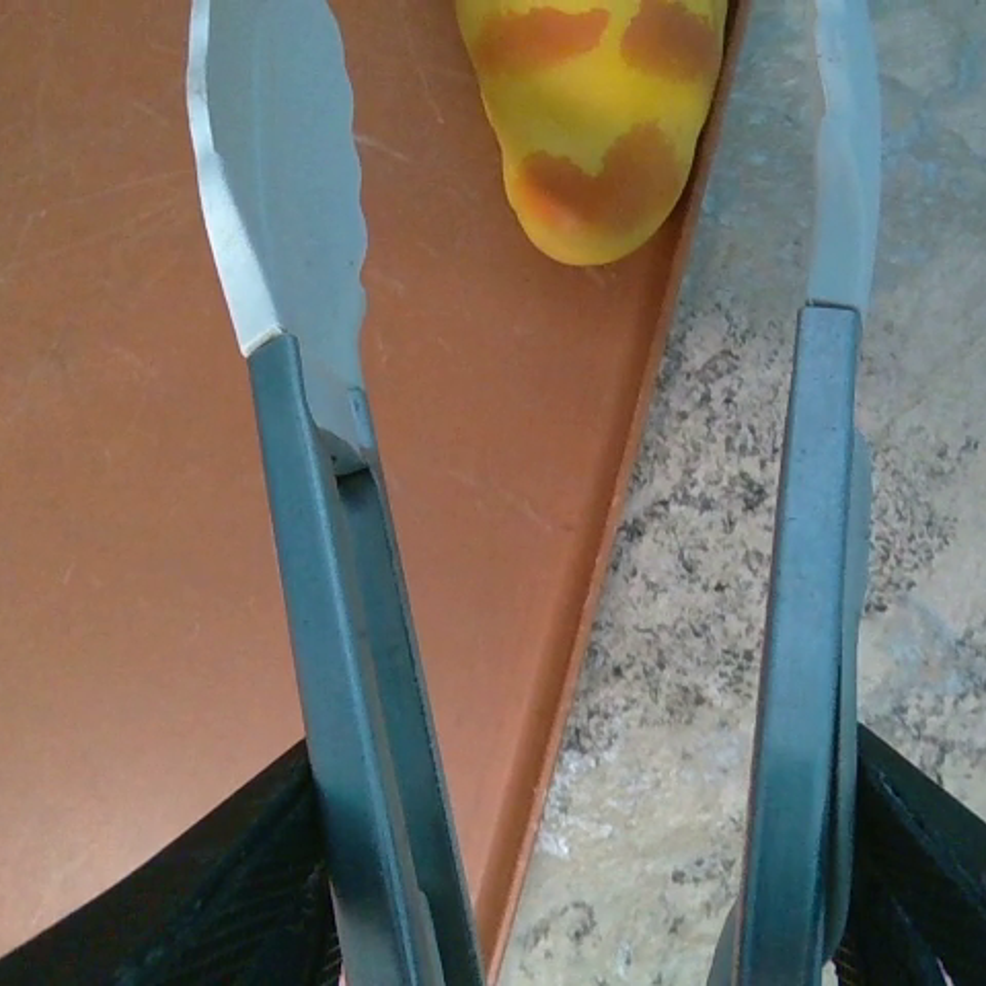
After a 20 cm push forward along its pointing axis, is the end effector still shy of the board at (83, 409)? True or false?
false

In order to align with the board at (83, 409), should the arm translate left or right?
left

